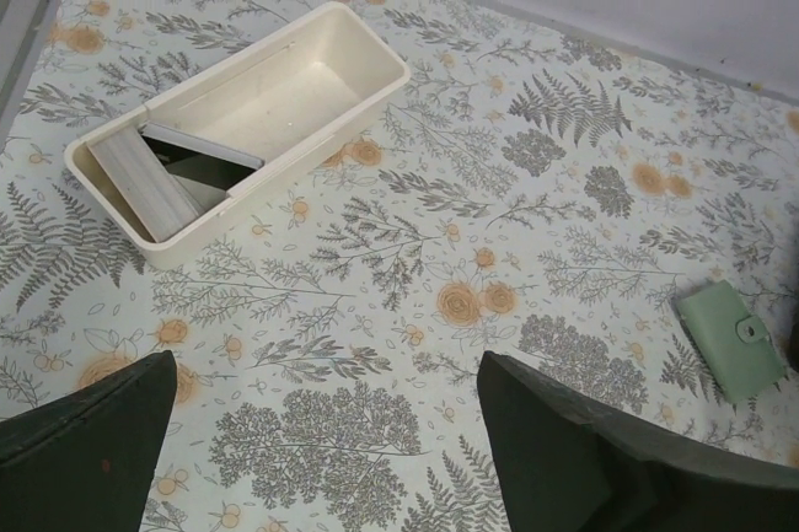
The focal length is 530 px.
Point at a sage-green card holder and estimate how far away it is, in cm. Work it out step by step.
Pixel: (728, 331)
Edges: (703, 289), (761, 389)
Size in the image = sqrt((761 - 703)**2 + (389 - 289)**2) = 116 px
True size ~ 10.7 cm
Distance = focal length * true size / size in the image = 530 * 10.7 / 116 = 48.9 cm
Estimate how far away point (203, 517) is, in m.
0.347
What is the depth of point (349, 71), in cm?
48.0
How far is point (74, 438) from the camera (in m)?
0.091
